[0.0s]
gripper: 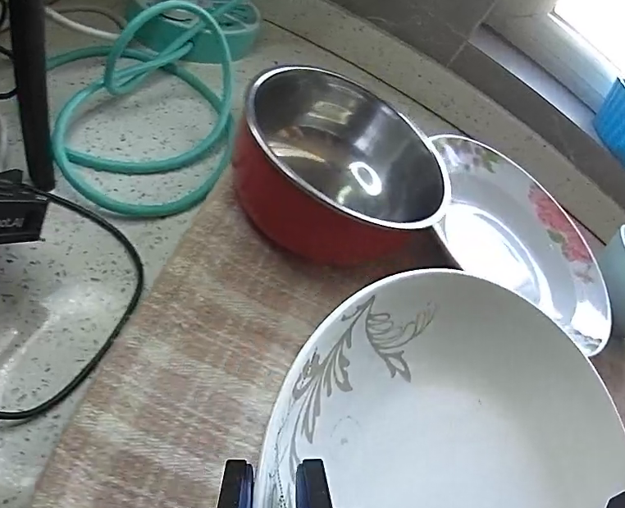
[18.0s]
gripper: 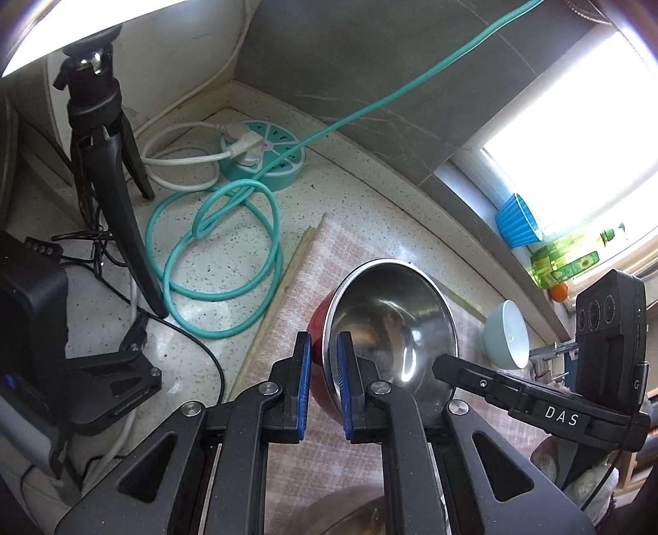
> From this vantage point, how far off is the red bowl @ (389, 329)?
18.0 cm.
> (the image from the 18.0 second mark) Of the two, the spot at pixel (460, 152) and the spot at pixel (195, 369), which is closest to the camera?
The spot at pixel (195, 369).
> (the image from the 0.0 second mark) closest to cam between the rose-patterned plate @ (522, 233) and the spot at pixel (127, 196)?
The spot at pixel (127, 196).
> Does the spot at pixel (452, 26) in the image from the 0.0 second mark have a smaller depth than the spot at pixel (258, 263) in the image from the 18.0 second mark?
No.
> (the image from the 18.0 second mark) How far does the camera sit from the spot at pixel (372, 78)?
26.0 cm.
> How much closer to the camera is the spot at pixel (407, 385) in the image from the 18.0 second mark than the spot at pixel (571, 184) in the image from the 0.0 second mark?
34.3 cm.
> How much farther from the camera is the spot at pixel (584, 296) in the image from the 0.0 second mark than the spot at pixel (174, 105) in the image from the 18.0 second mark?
10.9 cm.
